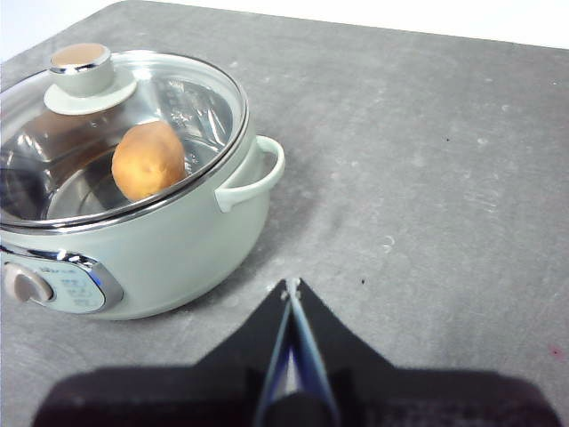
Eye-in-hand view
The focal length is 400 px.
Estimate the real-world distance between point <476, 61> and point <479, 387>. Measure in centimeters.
~66.7 centimeters.
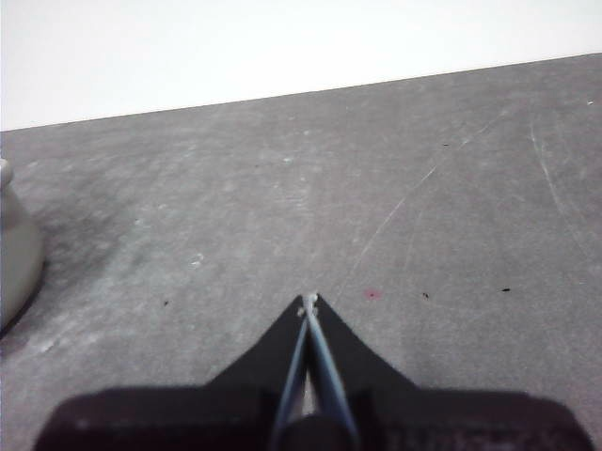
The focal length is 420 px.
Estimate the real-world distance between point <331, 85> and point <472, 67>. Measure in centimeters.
~23.6 centimeters.
